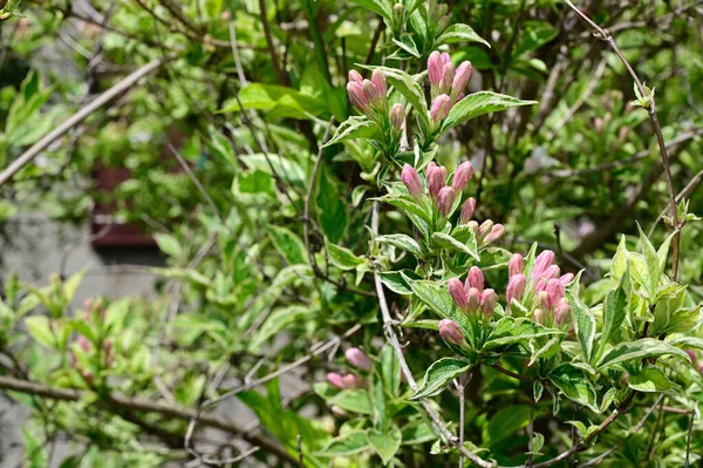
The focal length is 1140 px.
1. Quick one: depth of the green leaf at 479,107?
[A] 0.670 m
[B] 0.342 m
A
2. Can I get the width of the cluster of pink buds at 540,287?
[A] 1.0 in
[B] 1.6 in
B
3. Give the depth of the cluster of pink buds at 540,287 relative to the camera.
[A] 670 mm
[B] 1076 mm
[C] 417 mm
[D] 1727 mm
A
